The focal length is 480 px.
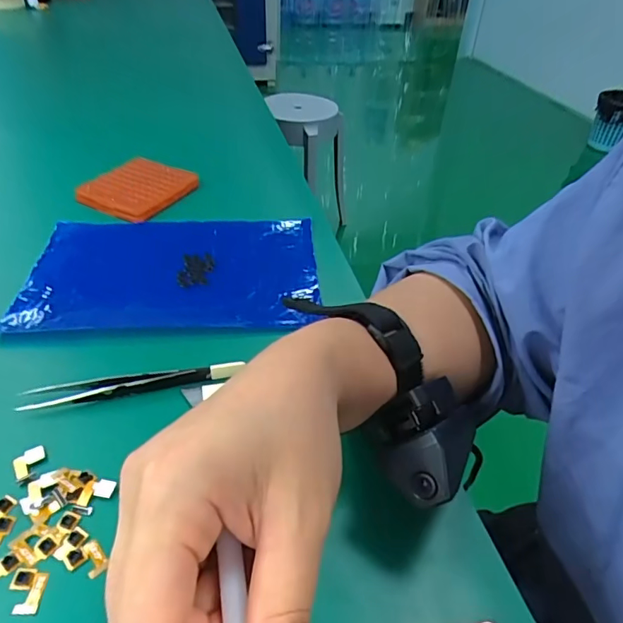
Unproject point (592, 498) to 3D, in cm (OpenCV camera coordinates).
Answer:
(14.5, 9.7, 24.9)

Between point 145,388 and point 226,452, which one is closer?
point 226,452

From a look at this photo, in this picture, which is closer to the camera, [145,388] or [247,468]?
[247,468]

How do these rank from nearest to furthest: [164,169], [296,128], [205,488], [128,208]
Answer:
[205,488] → [128,208] → [164,169] → [296,128]

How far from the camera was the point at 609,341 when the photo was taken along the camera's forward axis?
0.224 m

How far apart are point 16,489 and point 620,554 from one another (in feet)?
0.975

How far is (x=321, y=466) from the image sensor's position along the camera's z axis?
0.158 meters

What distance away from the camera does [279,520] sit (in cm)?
14.2

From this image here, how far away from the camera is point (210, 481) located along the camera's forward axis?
13.6cm

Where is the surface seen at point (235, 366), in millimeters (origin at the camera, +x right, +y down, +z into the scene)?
(-47, 34, 298)

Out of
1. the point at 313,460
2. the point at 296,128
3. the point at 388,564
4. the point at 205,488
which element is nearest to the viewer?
the point at 205,488

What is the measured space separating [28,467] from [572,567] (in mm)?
296

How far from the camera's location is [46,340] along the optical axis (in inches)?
12.63

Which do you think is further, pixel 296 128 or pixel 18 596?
pixel 296 128

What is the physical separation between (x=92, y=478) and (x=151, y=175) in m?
0.325

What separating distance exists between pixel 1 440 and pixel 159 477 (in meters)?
0.186

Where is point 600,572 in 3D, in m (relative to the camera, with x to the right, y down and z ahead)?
(0.147, 0.132, 0.244)

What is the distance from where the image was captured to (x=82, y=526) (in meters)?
0.229

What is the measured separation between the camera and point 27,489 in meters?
0.240

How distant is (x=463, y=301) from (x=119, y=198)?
334mm

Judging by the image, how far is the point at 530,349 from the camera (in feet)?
0.901

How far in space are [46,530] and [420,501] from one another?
0.571ft

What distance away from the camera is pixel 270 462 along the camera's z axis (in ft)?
0.484
